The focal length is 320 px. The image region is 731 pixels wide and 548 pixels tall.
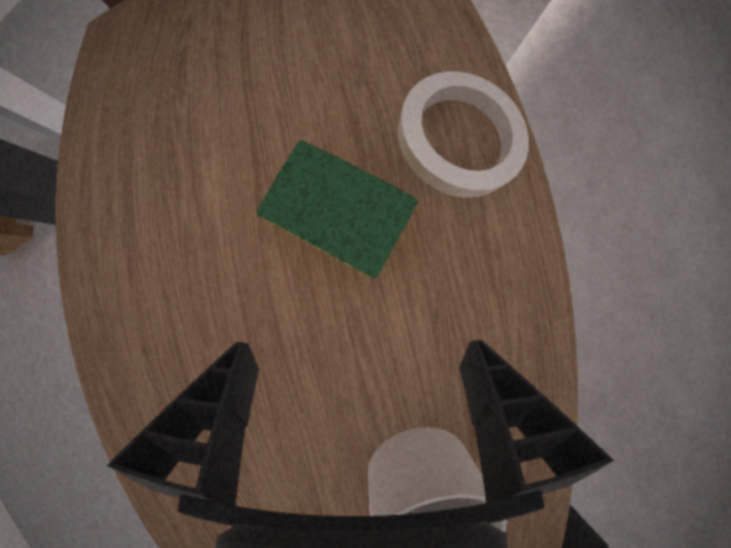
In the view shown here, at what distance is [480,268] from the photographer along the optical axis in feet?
0.79

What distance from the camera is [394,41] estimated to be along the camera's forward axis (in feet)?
0.79

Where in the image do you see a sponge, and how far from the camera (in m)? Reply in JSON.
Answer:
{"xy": [337, 207], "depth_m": 0.201}

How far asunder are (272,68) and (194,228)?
0.16 meters

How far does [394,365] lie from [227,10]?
0.40 meters

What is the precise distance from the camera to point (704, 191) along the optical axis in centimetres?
25.1

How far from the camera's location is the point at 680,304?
332 millimetres

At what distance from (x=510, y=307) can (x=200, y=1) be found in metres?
0.47

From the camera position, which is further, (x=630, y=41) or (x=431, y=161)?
(x=630, y=41)

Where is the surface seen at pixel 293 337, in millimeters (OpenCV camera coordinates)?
(-56, 49, 237)

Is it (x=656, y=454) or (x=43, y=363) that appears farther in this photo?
(x=43, y=363)

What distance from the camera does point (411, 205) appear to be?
20.2cm

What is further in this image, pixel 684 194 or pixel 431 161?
pixel 684 194

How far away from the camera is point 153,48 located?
23.5 centimetres

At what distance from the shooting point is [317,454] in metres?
0.24

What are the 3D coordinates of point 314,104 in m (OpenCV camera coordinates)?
(-0.043, -0.144, 0.238)

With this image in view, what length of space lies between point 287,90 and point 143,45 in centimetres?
22.0

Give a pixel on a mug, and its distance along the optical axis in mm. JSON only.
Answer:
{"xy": [424, 474], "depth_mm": 172}

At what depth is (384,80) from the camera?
0.24 metres
